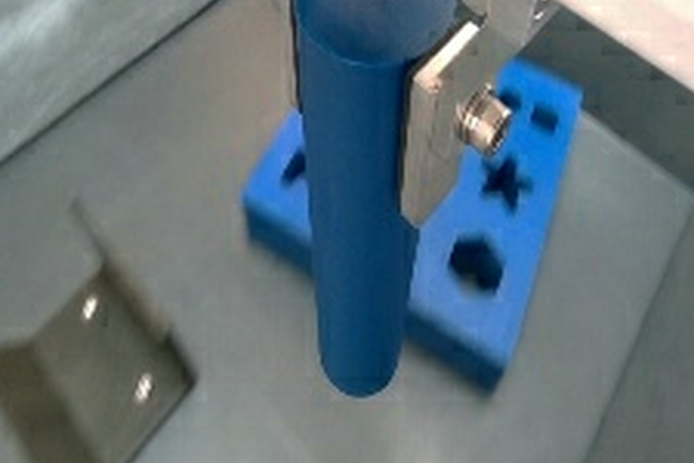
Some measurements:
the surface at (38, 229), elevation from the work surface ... 0 millimetres
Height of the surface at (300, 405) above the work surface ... 0 millimetres
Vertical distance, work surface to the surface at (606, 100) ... 20 millimetres
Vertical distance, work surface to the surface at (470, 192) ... 50 millimetres
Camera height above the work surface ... 367 millimetres
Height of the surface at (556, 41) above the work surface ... 37 millimetres
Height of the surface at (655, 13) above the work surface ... 325 millimetres
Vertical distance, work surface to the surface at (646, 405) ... 22 millimetres
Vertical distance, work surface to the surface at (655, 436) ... 33 millimetres
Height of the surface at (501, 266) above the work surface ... 47 millimetres
